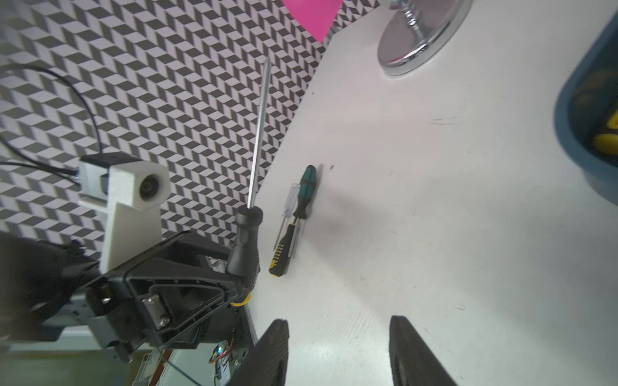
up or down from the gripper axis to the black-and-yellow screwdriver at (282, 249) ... down
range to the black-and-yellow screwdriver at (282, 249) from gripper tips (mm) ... 286
